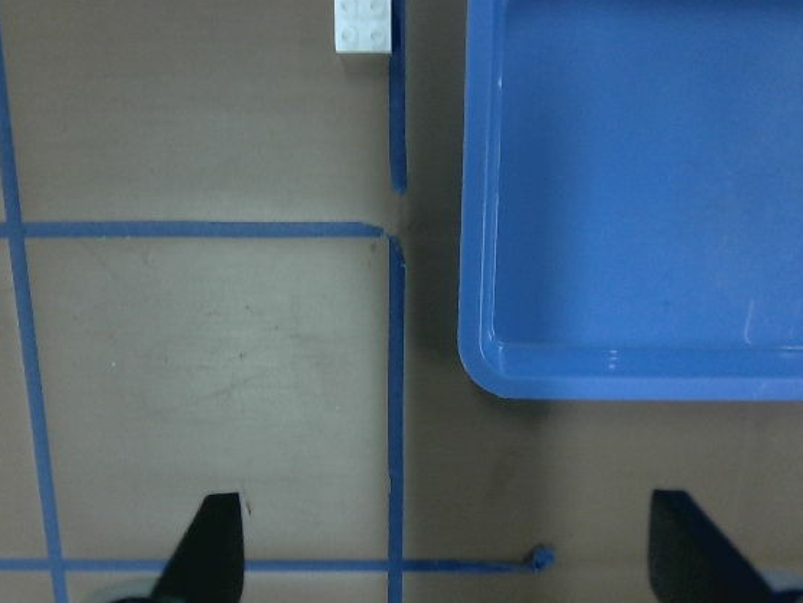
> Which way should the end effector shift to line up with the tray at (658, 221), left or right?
right
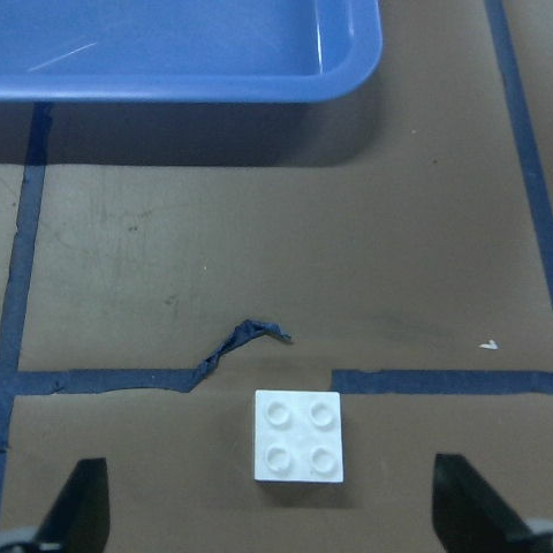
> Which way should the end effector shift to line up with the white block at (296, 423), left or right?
right
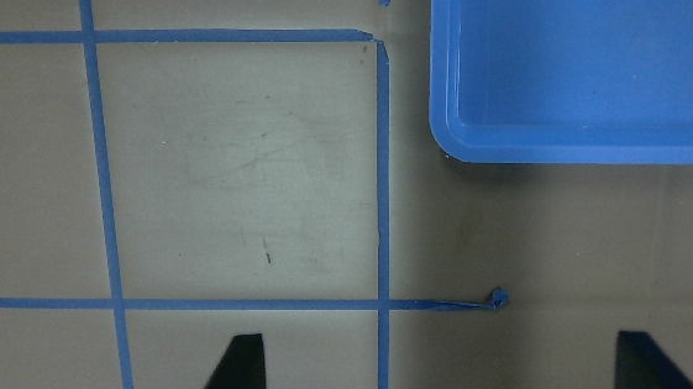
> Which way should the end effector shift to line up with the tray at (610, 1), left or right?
right
